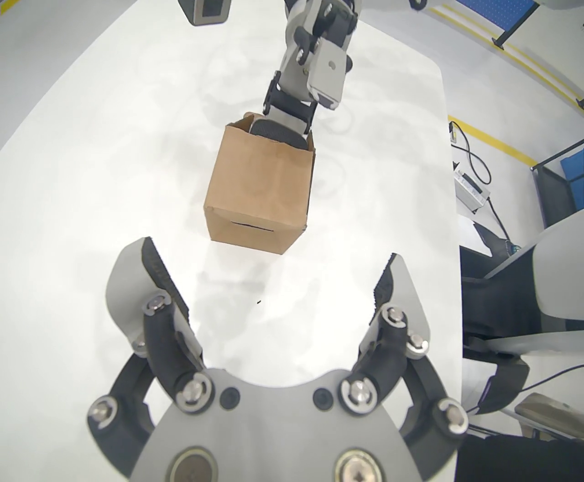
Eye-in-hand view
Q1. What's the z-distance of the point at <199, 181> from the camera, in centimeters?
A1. about 25.0 centimeters

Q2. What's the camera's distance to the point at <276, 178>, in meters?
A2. about 0.179 meters

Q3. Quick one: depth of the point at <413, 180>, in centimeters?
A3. about 33.9 centimeters

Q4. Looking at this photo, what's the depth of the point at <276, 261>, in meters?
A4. about 0.245 meters

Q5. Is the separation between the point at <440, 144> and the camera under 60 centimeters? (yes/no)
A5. yes

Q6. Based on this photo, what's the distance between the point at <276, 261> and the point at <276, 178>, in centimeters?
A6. about 9.8 centimeters

